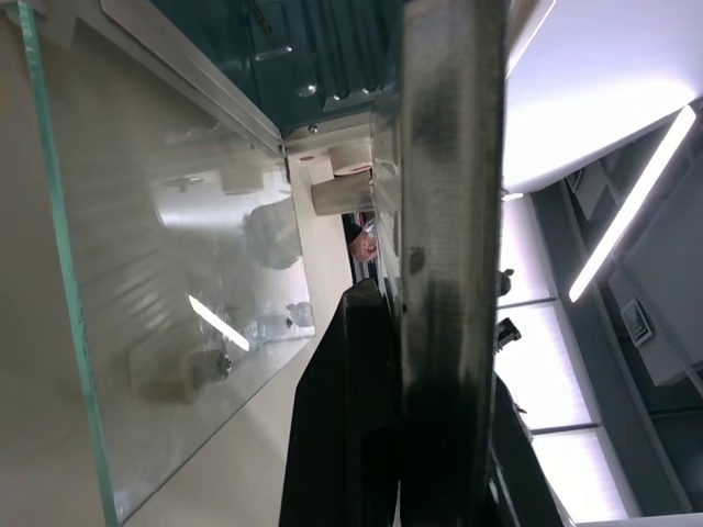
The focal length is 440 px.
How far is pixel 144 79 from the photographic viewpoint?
0.186m

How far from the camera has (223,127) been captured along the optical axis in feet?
0.854

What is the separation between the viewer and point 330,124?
380 mm

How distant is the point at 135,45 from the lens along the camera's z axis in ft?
0.594

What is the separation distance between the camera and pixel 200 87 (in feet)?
0.757

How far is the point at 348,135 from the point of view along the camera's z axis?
0.389 metres

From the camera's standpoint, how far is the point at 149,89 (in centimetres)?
18.9

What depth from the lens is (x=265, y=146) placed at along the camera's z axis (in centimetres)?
34.5

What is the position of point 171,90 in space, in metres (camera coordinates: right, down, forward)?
(-0.086, -0.084, 0.206)

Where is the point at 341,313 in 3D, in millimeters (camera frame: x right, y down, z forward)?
(-2, 9, 78)

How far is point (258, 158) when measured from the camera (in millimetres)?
326
